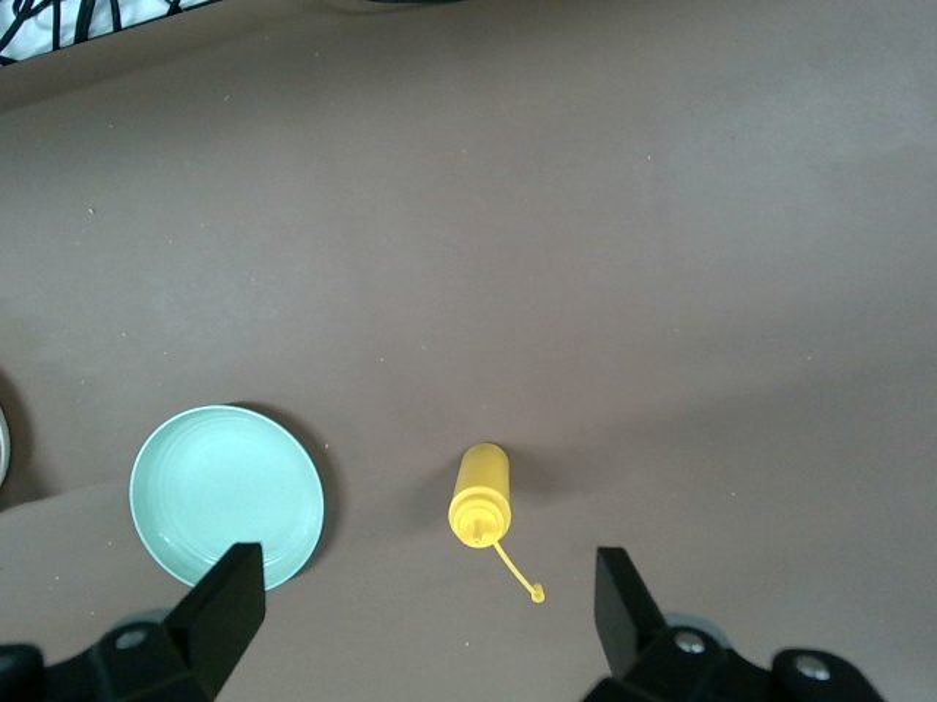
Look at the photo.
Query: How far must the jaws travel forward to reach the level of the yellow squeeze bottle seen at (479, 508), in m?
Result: 0.248
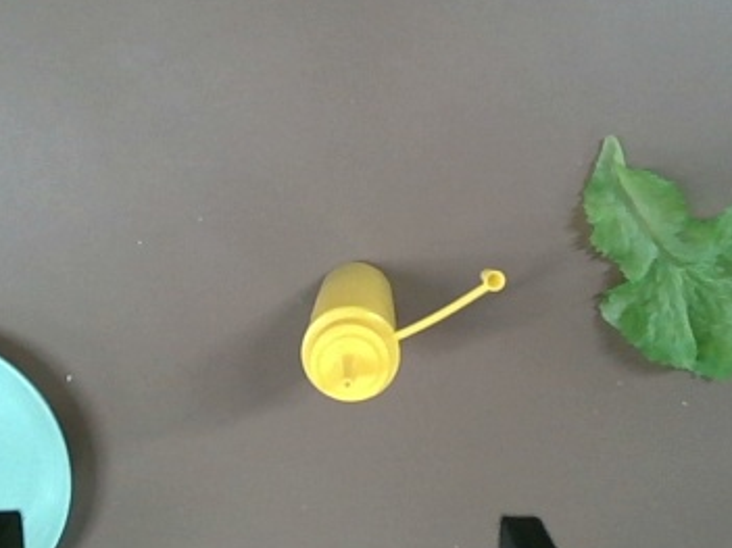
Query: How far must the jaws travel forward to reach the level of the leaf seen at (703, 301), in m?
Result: 0.342
